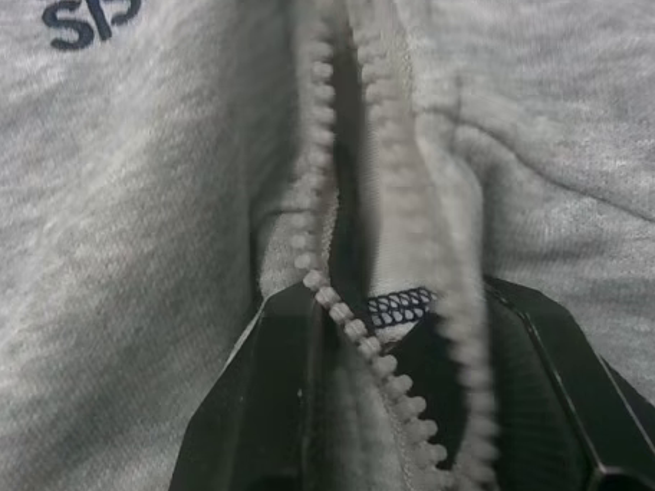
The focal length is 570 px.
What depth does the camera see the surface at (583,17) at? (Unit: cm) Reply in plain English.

That's 9.9 centimeters.

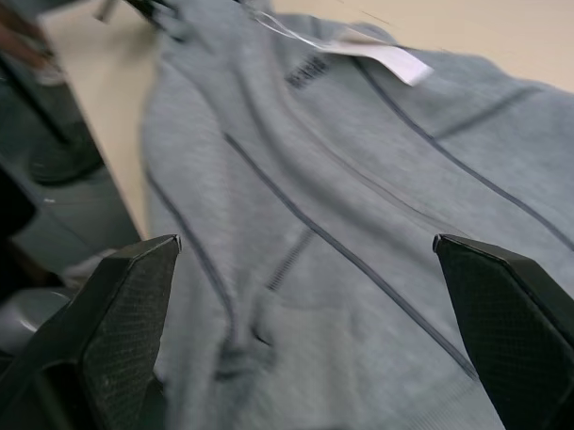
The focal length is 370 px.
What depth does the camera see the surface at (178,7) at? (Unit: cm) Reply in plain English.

That's 43.3 centimeters.

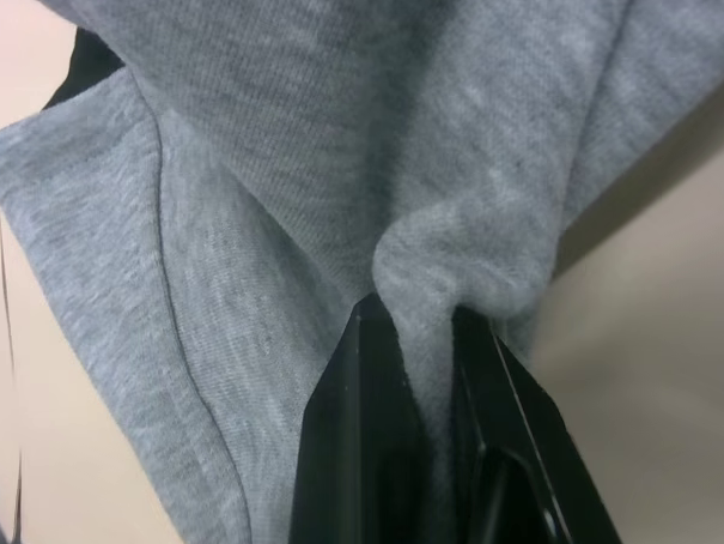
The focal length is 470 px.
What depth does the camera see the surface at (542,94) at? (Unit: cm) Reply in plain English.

That's 6.6 centimeters.

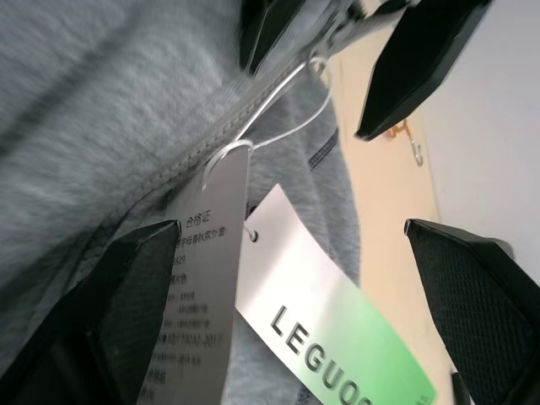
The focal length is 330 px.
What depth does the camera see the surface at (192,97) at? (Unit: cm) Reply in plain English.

That's 10.5 centimeters.

